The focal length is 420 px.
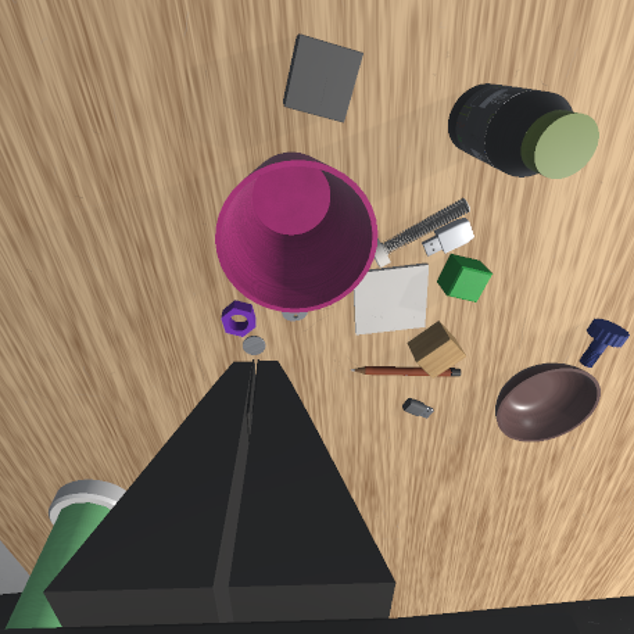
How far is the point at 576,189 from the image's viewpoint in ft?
1.047

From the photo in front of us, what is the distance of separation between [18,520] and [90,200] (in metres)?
0.424

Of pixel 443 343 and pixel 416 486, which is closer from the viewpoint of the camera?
pixel 443 343

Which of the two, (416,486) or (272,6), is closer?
(272,6)

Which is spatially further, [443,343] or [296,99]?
[443,343]

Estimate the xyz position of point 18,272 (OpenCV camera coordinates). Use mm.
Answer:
(-235, -35, 314)

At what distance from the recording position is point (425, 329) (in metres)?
0.378

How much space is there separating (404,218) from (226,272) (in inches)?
6.08

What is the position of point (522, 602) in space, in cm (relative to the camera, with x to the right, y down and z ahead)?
(32.5, 45.3, 68.9)

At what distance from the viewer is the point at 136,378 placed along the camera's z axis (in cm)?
38.1

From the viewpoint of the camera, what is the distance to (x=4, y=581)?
169.9 centimetres

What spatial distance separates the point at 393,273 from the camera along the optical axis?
1.114 ft

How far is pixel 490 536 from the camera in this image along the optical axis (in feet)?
1.886

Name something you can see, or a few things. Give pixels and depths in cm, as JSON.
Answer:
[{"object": "coin", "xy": [254, 344], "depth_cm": 36.9}, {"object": "bottle", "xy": [522, 131], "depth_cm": 21.3}, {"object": "bolt", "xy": [421, 229], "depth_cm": 30.9}, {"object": "nut", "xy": [235, 325], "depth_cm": 35.1}, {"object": "block", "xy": [321, 78], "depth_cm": 23.0}, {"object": "cup", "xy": [296, 235], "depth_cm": 31.3}]

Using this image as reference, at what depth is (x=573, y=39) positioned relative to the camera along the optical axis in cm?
26.5

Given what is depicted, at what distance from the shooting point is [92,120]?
0.262 metres

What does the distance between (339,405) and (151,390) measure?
183 millimetres

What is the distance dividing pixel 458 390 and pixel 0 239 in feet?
1.375
